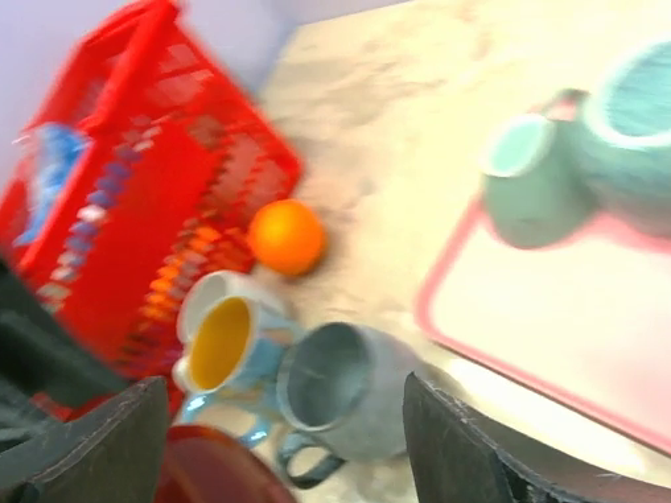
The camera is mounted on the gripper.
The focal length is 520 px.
Query: Find the true width of the orange.
Result: About 7.9 cm
Query: What's the z-distance of the pink tray from the camera?
Result: About 33.2 cm
Query: Camera-wise, the mug at column 344, row 375 or the orange, which is closer?
Result: The mug
Query: dist the pink tray at column 587, row 320 to the red basket at column 181, row 161?
Result: About 38.9 cm
